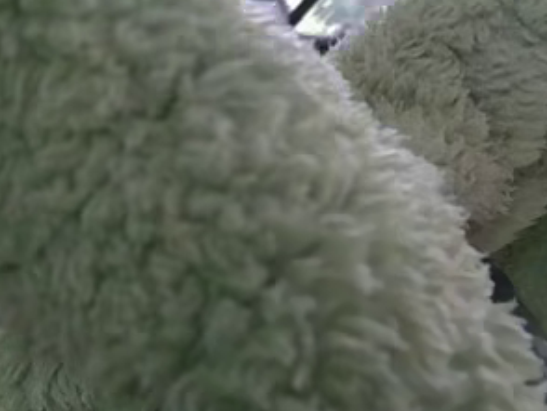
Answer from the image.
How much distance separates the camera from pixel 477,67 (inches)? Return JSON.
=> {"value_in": 3.5}
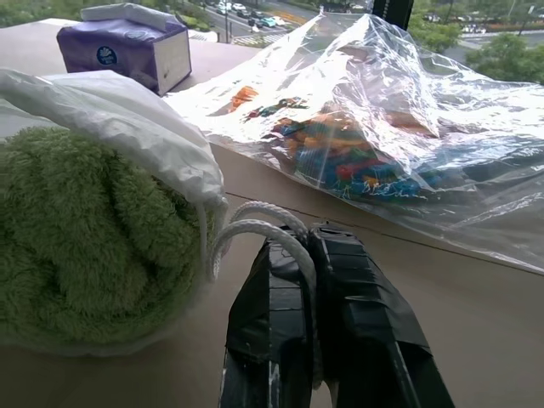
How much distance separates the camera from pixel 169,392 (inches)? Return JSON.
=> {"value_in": 4.7}
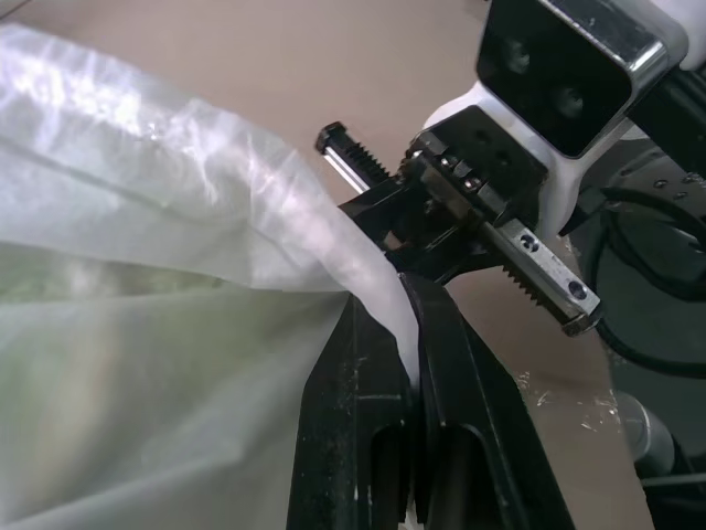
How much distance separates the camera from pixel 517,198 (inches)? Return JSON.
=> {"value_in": 5.0}
